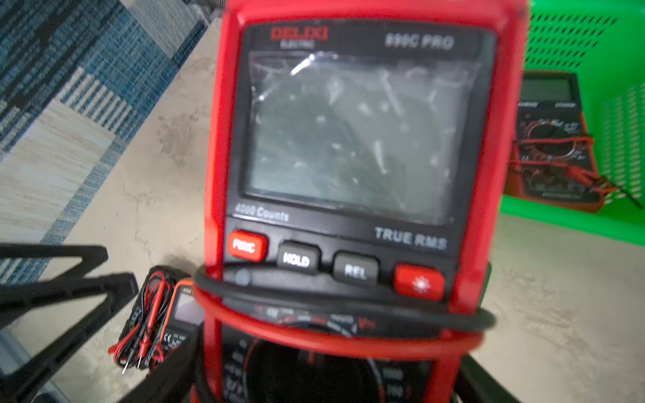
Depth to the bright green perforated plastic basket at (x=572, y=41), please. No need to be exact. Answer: About 29 centimeters
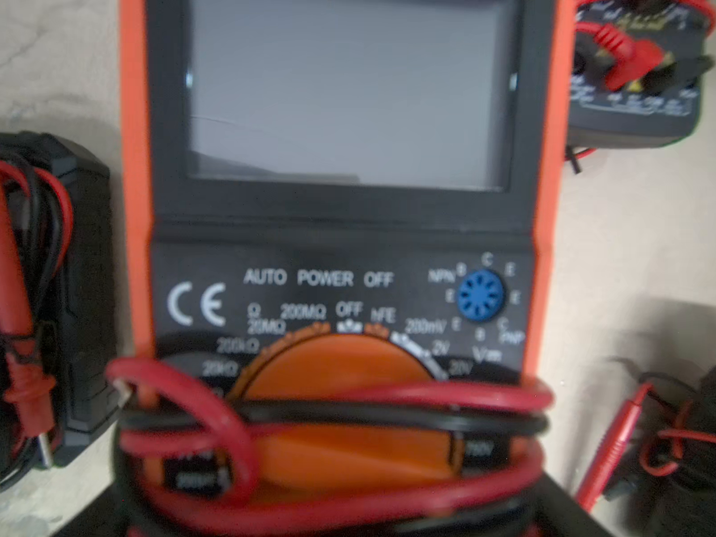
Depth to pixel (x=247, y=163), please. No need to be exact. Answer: About 6 centimeters
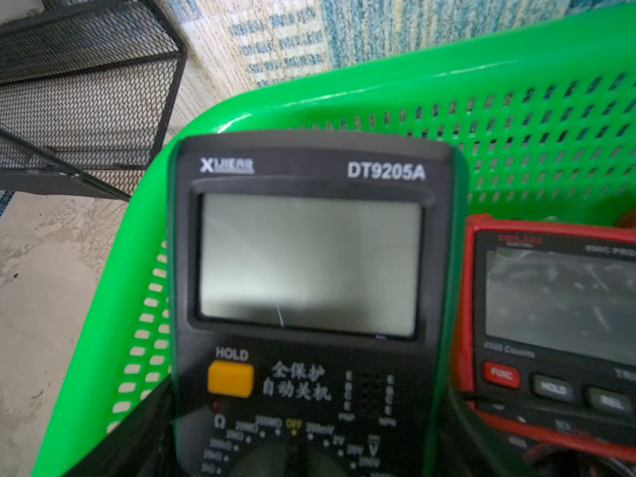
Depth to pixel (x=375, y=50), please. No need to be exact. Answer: About 18 centimeters
